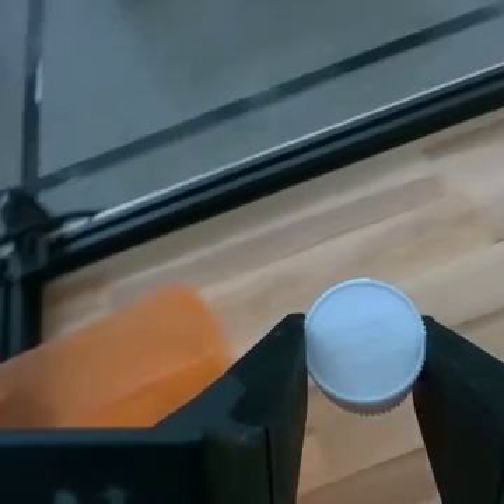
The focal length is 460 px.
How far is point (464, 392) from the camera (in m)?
0.071
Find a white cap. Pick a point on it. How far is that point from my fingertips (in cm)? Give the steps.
Where the fingertips would meet: at (359, 335), depth: about 11.0 cm
White cap: at (364, 329), depth: about 9.5 cm
Forward = object depth - fingertip depth = 9.5 - 11.0 = -1.5 cm
Right of the fingertips: about 0.0 cm
Down from the fingertips: about -0.4 cm
Distance = sqrt(forward^2 + right^2 + down^2) = sqrt((-1.5)^2 + 0.0^2 + (-0.4)^2) = 1.6 cm
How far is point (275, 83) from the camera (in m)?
1.617
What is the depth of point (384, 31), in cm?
165.3
